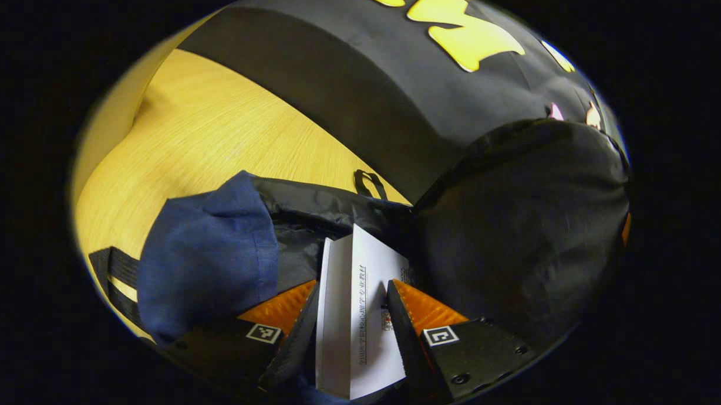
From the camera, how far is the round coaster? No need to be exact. no round coaster in view
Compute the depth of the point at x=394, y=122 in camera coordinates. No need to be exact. 36 cm
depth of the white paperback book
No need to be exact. 12 cm
